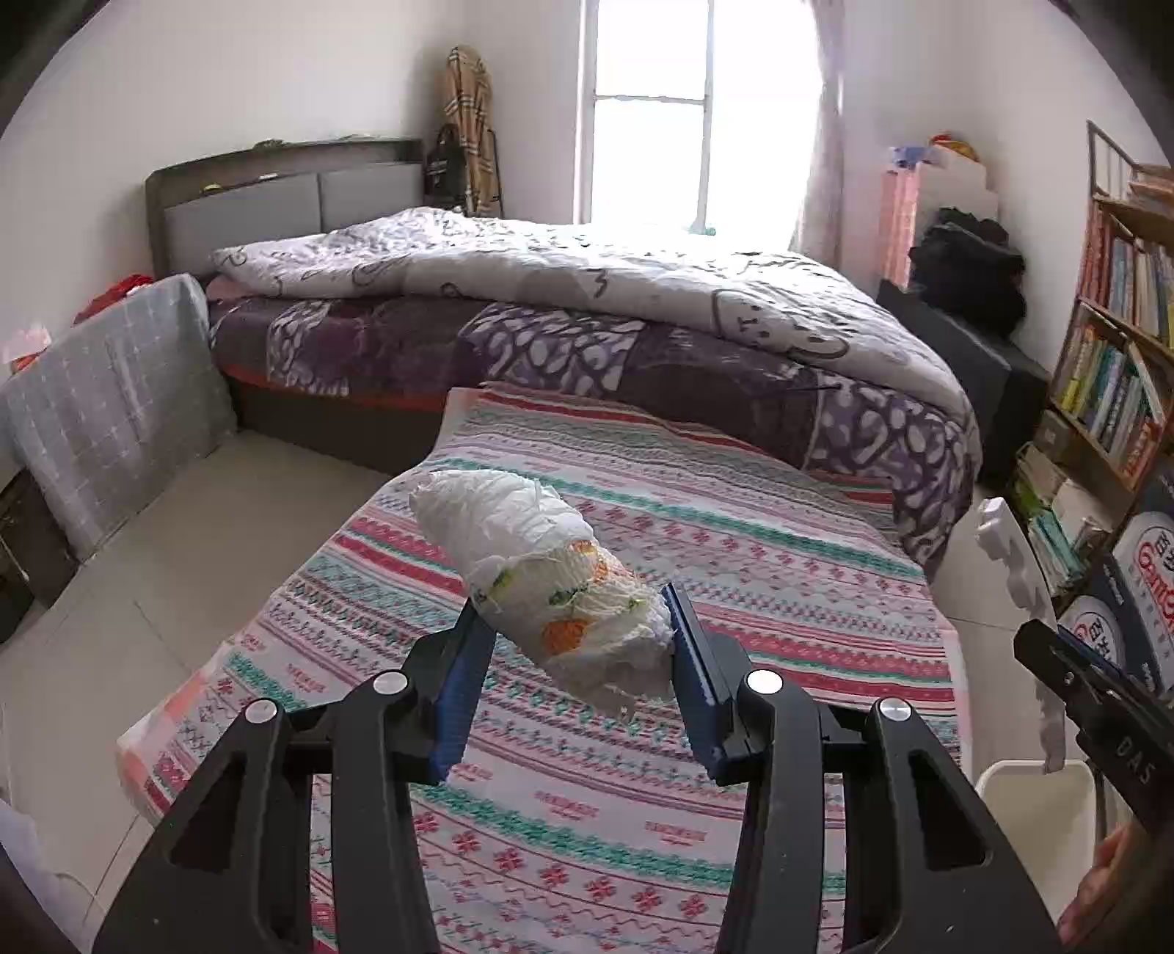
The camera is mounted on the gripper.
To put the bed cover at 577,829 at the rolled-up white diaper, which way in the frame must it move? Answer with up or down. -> up
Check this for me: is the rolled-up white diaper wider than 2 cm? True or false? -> true
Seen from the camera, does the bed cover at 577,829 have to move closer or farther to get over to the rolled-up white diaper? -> closer
